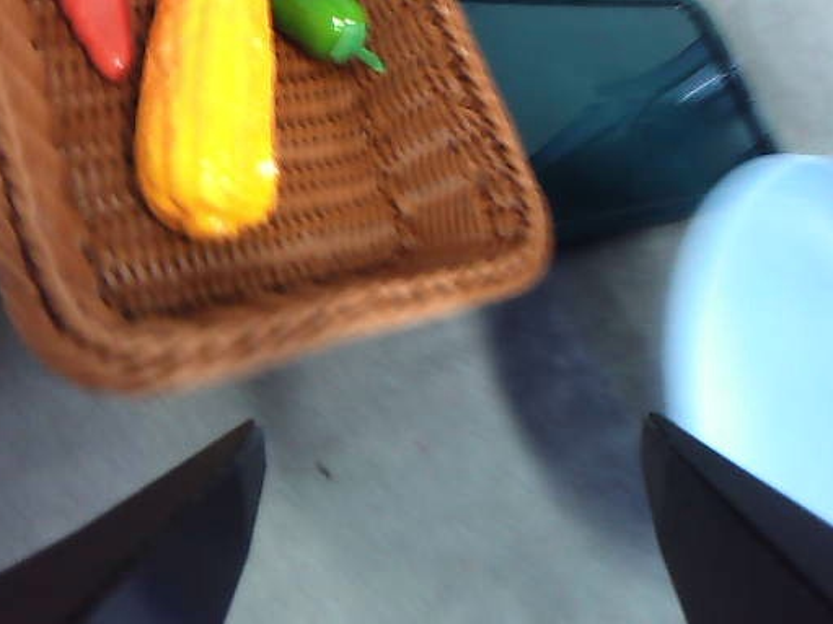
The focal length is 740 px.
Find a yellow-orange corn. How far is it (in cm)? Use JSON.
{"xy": [206, 165], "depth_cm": 25.5}
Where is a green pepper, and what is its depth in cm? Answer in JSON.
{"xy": [318, 13], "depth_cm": 32.4}
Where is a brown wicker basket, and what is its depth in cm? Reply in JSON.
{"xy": [413, 219], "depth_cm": 33.6}
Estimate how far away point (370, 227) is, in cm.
33.4
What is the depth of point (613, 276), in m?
0.407
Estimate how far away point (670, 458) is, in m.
0.105
